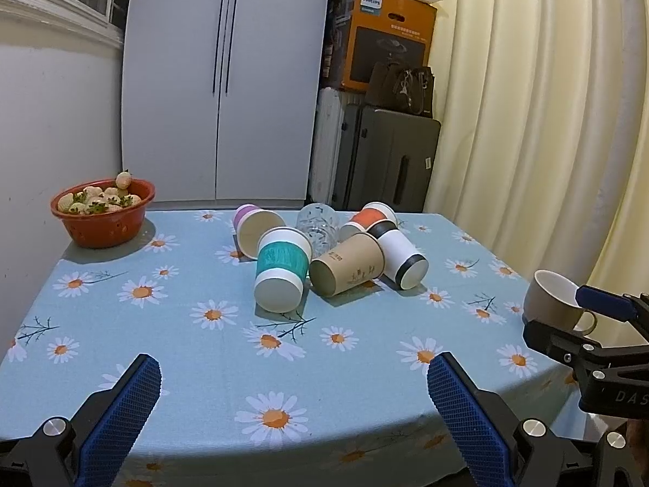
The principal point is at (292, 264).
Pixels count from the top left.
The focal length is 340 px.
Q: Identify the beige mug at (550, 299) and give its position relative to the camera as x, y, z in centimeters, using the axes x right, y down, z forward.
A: (34.1, 4.7, 35.8)
